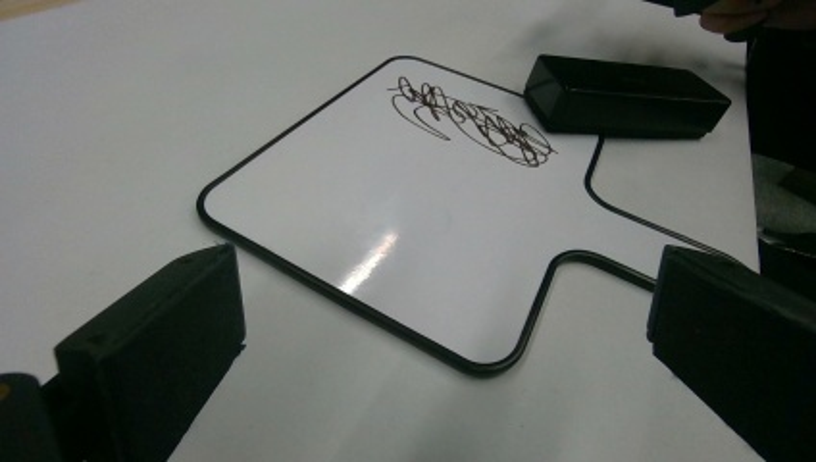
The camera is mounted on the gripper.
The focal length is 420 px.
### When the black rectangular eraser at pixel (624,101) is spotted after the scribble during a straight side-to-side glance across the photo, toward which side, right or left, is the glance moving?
right

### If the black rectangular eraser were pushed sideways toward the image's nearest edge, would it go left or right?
right

